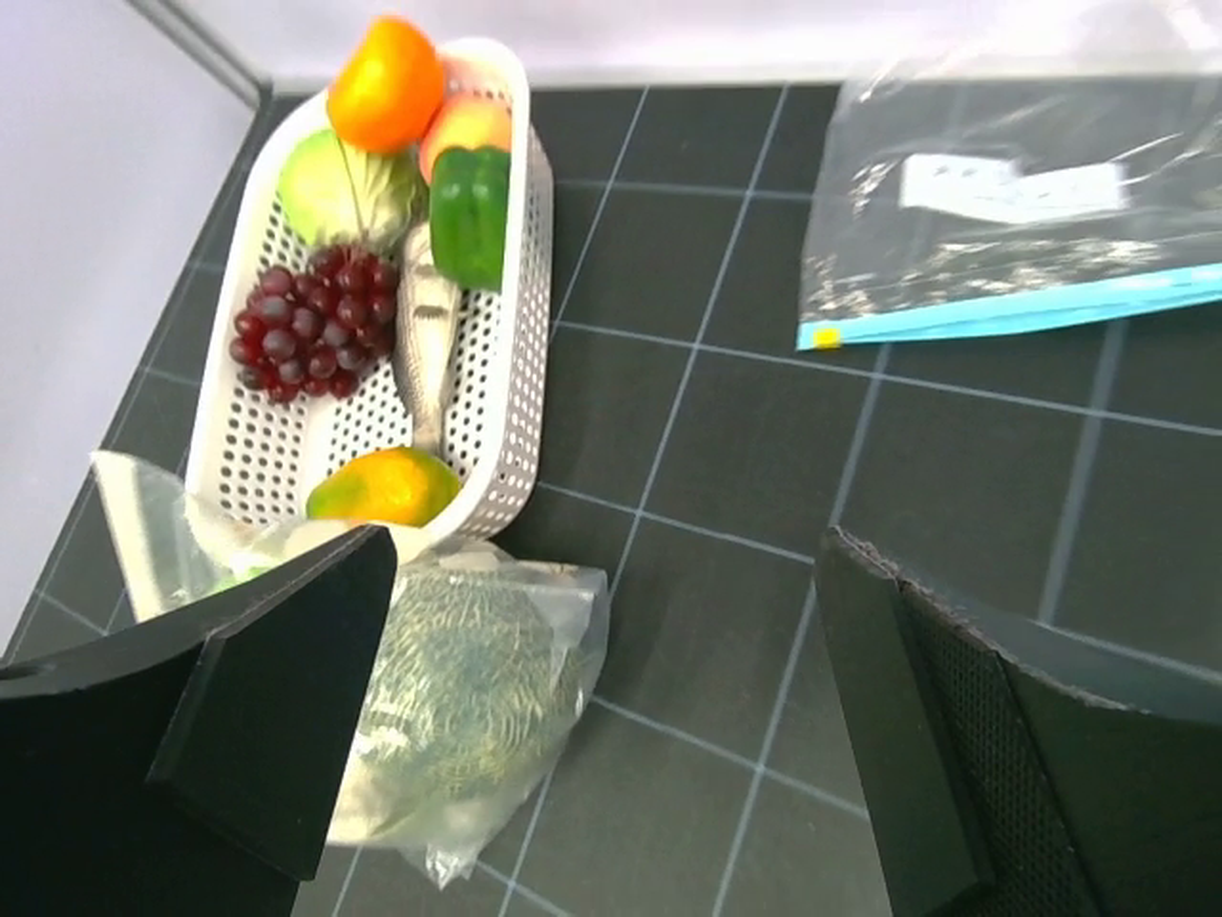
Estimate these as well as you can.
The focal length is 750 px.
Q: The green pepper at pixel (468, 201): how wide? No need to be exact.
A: Best guess: 5 cm.
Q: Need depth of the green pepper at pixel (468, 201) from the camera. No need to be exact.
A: About 44 cm from the camera.
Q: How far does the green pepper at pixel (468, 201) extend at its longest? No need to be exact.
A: Roughly 9 cm at its longest.
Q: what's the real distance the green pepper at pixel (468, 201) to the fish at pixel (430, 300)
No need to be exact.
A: ~8 cm
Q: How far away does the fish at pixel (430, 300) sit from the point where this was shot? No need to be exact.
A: Approximately 50 cm.
